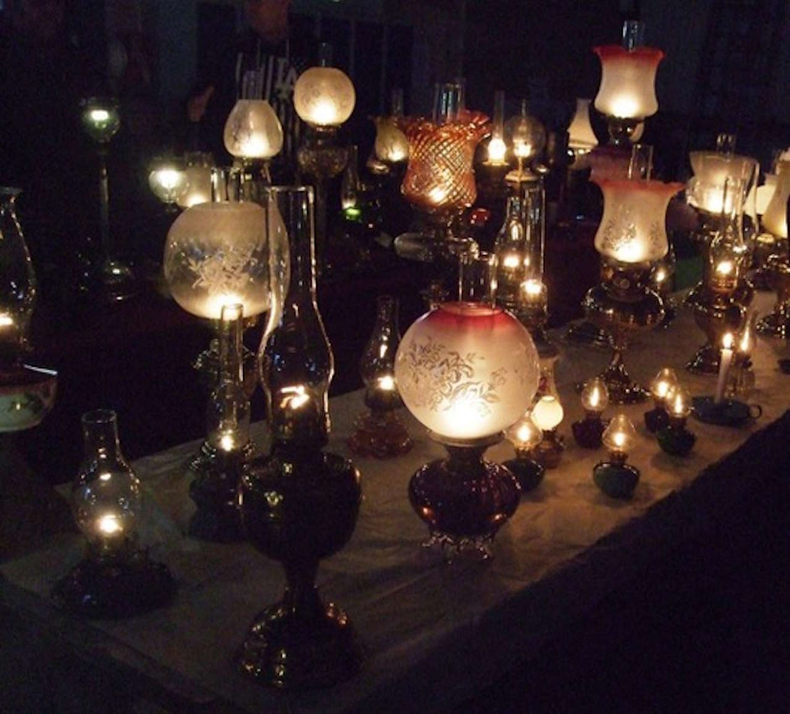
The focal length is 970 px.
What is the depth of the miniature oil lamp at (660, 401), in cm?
182.2
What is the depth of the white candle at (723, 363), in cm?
189.7
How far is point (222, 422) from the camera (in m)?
1.416
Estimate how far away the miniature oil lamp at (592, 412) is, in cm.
172.9
